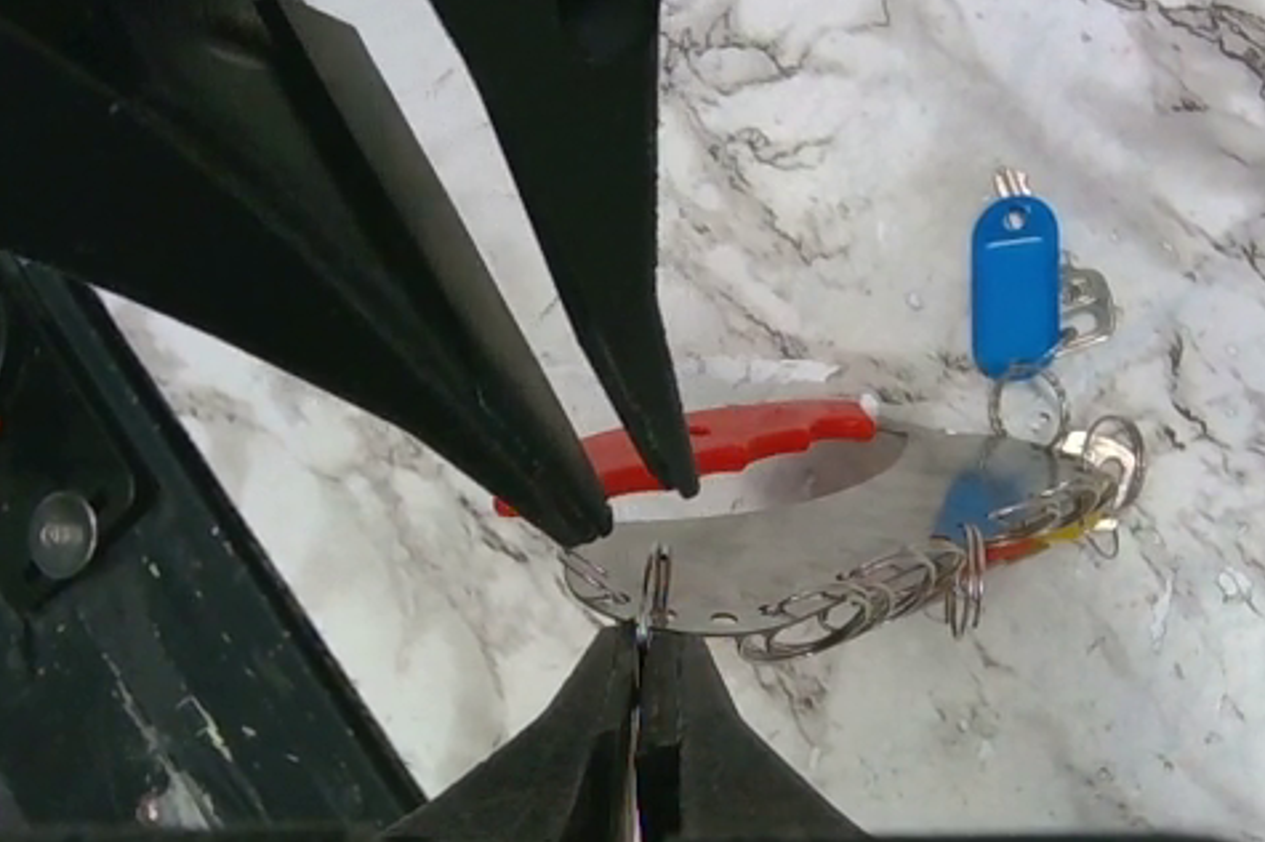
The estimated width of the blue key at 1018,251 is 21 mm.
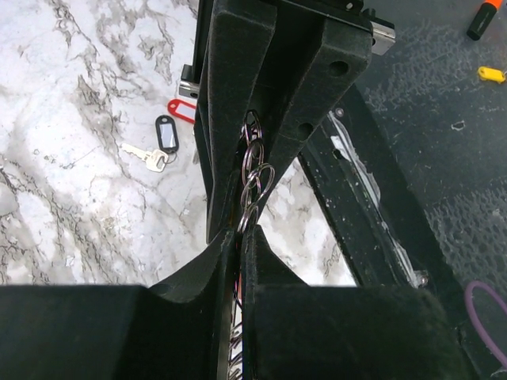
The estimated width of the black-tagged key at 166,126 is 21 mm.
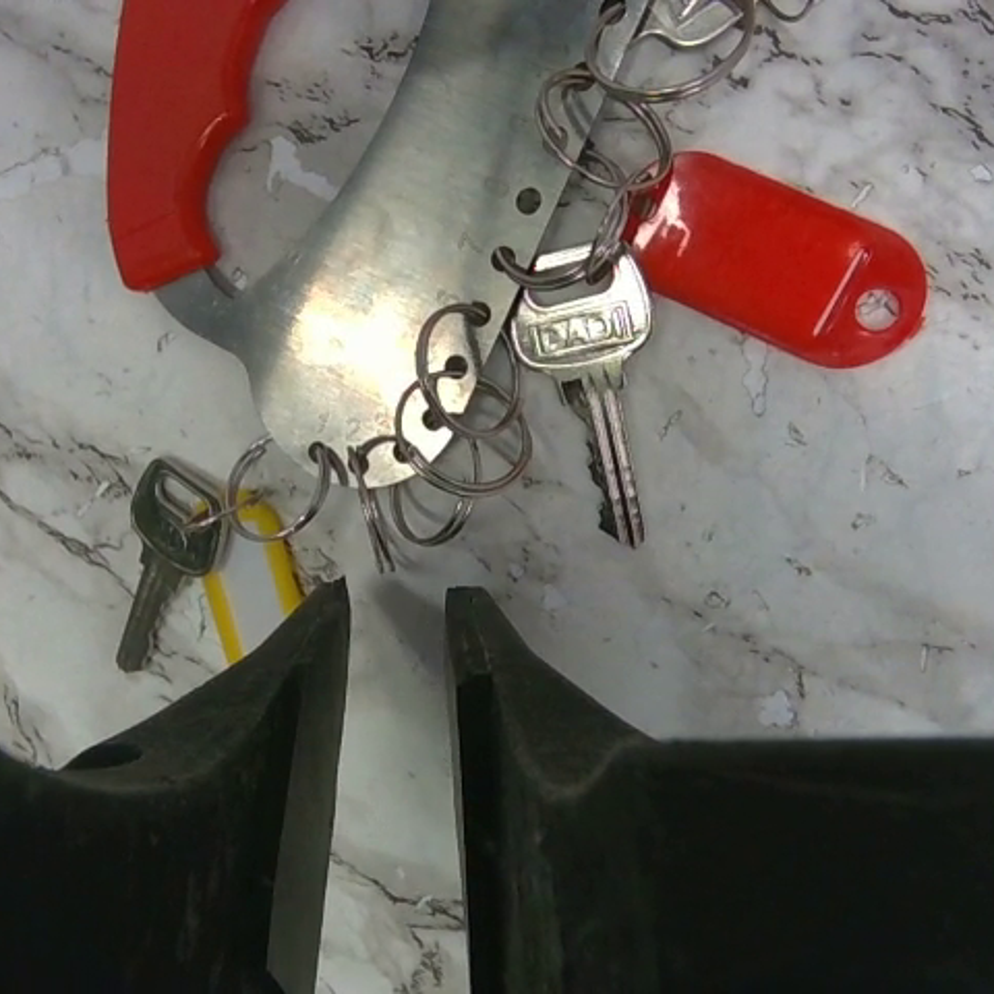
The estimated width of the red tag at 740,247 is 22 mm.
